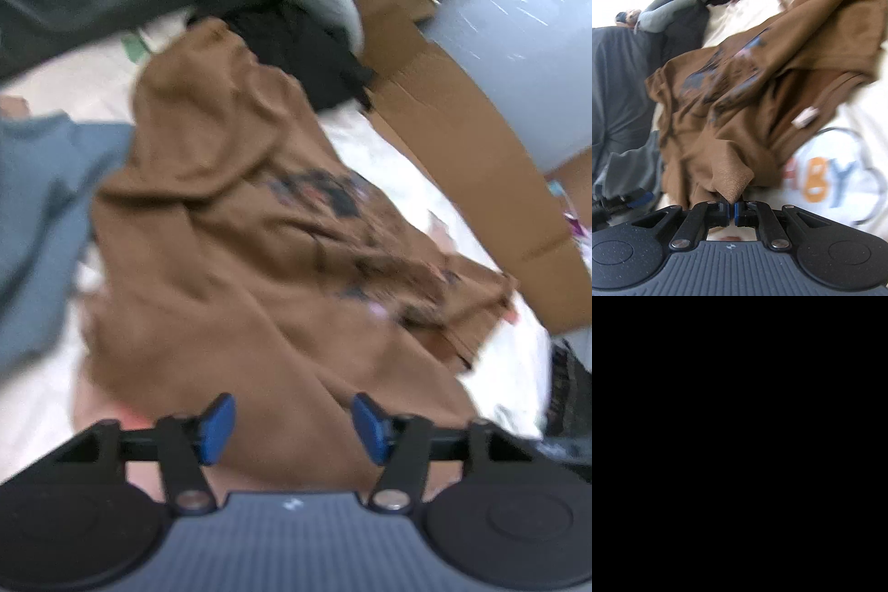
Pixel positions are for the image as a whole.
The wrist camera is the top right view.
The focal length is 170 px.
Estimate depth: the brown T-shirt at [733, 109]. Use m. 0.228 m
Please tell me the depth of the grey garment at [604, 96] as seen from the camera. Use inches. 17.8 in
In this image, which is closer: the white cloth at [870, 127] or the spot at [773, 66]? The white cloth at [870, 127]
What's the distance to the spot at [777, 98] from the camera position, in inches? 8.2 in
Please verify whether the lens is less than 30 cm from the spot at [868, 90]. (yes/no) Yes
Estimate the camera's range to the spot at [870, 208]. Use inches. 4.4 in
